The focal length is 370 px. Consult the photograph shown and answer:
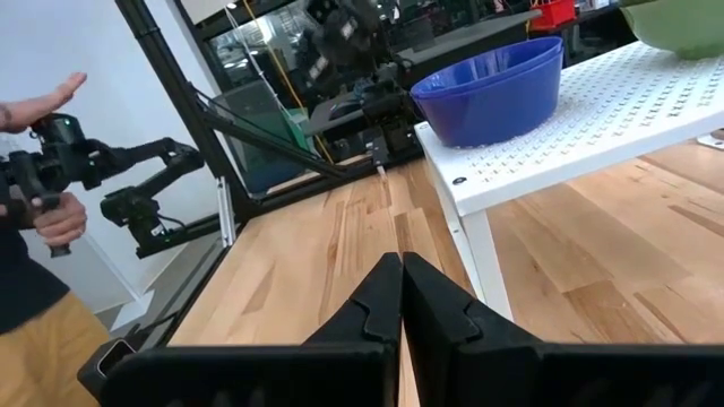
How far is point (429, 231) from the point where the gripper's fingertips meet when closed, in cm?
37.9

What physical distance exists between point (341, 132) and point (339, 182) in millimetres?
391

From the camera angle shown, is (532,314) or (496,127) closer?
(496,127)

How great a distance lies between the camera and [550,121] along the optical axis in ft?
0.93

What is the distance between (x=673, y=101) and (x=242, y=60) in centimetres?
373.1

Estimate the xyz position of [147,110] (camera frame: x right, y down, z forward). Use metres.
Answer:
(-1.757, -0.760, 2.946)

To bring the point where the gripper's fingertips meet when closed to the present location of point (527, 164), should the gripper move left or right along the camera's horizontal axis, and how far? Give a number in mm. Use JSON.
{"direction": "right", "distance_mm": 90}

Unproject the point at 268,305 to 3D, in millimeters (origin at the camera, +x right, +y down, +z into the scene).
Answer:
(-123, 128, 467)

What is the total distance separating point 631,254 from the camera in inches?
12.45

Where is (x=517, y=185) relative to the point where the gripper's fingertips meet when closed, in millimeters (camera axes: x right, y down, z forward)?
(79, -29, 107)

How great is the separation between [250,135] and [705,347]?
2.553 feet

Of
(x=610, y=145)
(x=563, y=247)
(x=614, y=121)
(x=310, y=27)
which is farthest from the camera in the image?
(x=310, y=27)

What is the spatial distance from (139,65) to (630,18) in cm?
346.6

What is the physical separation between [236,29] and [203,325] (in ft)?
11.48

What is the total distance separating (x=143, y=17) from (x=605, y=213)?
2.555 feet

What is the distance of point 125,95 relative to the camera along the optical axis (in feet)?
9.25

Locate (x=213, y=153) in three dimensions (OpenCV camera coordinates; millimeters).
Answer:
(-314, -106, 757)

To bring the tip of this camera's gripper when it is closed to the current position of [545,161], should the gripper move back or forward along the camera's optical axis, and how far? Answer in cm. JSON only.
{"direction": "forward", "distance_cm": 11.6}

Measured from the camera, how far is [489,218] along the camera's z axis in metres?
0.45

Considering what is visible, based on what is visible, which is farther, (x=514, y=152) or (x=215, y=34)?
(x=215, y=34)

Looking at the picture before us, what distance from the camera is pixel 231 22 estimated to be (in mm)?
3363

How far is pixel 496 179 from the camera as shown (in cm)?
22.7

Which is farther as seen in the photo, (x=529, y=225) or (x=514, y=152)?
(x=529, y=225)

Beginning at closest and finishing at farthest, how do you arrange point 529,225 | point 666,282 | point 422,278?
point 422,278, point 666,282, point 529,225

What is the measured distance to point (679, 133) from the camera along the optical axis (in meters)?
0.21

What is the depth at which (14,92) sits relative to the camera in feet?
7.57

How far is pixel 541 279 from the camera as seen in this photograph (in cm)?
33.1
